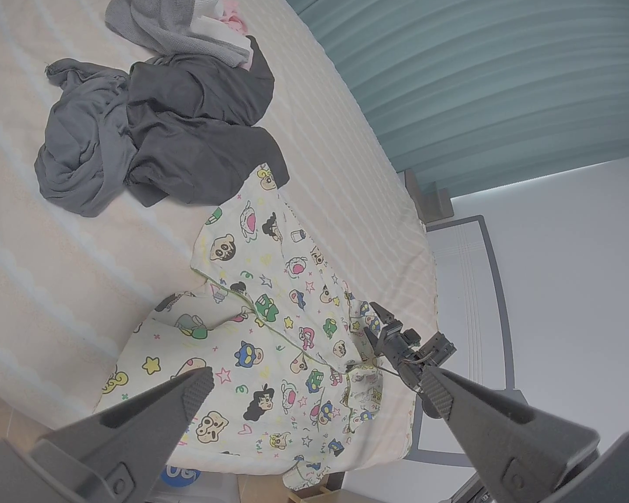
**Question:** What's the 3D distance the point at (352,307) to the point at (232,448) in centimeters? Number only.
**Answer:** 40.8

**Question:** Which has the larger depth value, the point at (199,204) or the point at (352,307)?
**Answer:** point at (352,307)

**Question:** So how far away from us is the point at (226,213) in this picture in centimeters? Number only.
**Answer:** 32.2

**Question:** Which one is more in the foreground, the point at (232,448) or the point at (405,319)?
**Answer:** point at (232,448)

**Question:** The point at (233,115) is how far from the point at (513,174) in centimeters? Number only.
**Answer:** 194.5

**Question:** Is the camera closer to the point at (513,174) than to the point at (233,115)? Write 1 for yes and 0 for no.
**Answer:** 0

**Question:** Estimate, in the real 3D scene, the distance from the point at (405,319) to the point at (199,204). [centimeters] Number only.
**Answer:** 77.3

